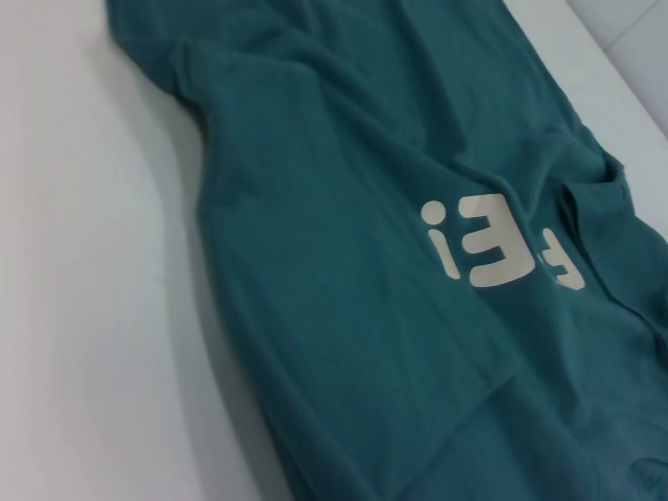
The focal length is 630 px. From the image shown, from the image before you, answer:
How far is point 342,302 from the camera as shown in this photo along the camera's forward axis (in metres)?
0.270

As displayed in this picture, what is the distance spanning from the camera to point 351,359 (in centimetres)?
25.3

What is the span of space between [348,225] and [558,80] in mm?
500

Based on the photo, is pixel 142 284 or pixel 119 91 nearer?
pixel 142 284

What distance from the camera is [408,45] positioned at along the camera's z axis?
478mm

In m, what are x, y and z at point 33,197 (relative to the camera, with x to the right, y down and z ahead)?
(-0.100, -0.020, 0.218)

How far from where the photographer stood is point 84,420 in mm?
187

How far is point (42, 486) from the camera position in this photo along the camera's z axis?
0.172m

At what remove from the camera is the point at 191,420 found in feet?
0.681

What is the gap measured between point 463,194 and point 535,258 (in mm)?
53

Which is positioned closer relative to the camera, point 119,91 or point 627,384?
point 119,91

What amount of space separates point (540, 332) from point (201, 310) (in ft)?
0.631

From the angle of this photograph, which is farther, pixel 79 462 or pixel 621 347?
pixel 621 347

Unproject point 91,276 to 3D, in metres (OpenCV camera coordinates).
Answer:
(-0.079, 0.007, 0.215)

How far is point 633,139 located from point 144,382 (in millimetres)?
707

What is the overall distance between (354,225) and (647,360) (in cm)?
23.0

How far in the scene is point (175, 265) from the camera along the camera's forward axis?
0.239 meters

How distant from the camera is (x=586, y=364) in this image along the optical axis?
14.21 inches

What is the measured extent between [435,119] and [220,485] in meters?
0.297

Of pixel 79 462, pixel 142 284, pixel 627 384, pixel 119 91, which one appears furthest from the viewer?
pixel 627 384

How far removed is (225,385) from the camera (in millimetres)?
222

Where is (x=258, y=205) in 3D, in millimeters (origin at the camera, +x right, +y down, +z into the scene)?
(-29, -21, 270)

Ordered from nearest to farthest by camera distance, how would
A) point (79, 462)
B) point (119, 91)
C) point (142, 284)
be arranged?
point (79, 462), point (142, 284), point (119, 91)
